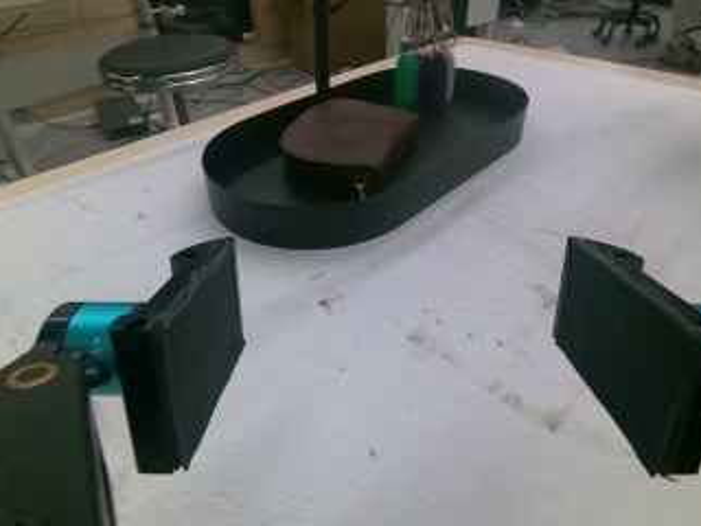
Which is further into the scene, the spot at pixel (288, 463) or the spot at pixel (677, 415)?
=> the spot at pixel (288, 463)
Which is further into the scene, the spot at pixel (561, 38) or the spot at pixel (150, 167)?
=> the spot at pixel (561, 38)
Which is further into the scene, the spot at pixel (544, 358) or the spot at pixel (386, 95)?
=> the spot at pixel (386, 95)
Let me check the distance from the spot at pixel (158, 209) to the spot at pixel (386, 95).
=> 0.249 m
Does the spot at pixel (158, 209) sit beyond the 0.1 m mark from the camera?
=> yes
